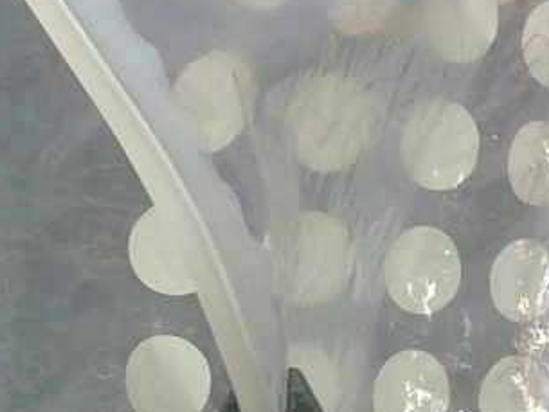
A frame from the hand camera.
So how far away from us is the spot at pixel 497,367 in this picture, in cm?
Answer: 27.6 centimetres
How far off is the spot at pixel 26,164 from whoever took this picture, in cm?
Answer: 28.3 centimetres
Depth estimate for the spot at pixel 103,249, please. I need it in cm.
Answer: 27.8 centimetres
